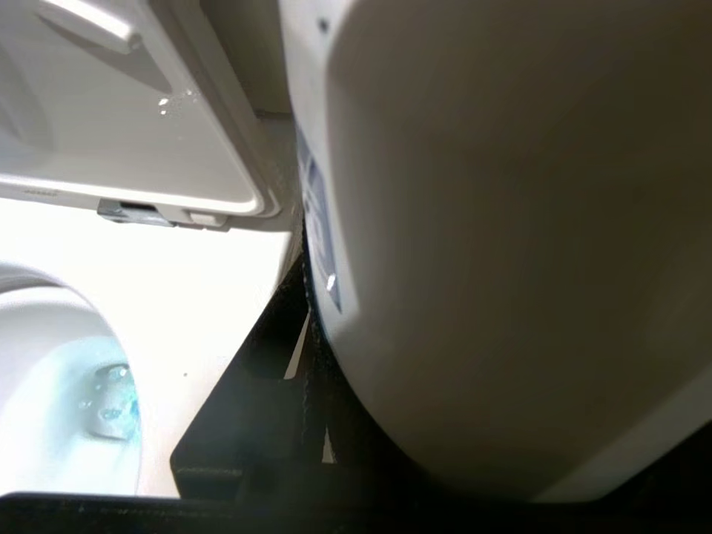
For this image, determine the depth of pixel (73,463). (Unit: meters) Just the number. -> 0.497
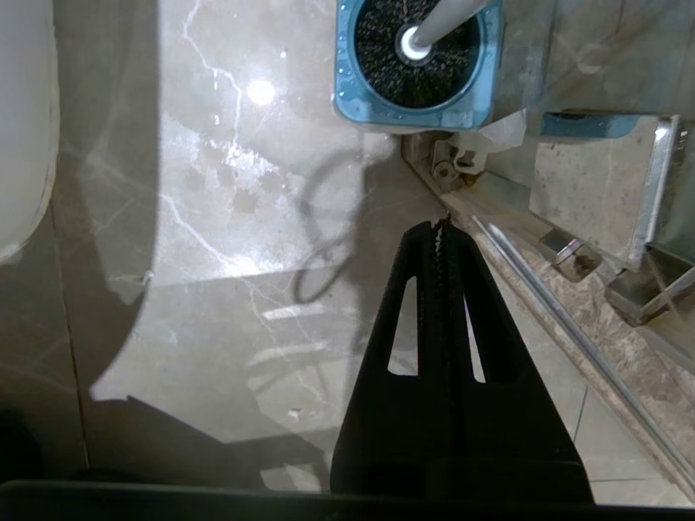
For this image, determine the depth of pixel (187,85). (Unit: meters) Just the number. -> 0.436
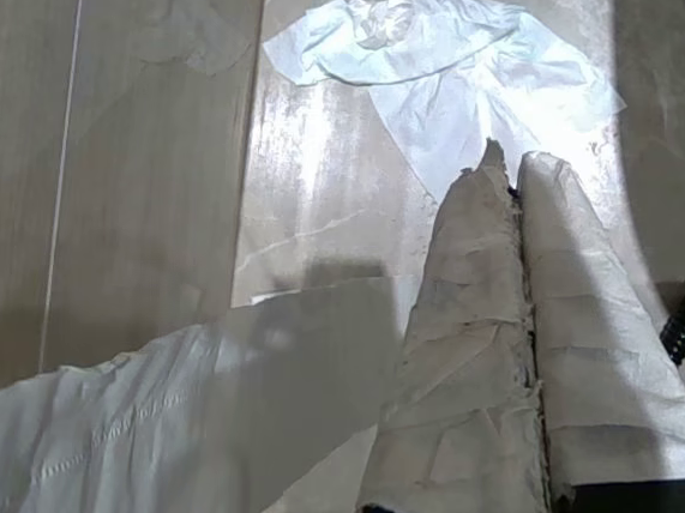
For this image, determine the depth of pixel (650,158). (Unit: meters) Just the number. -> 0.563
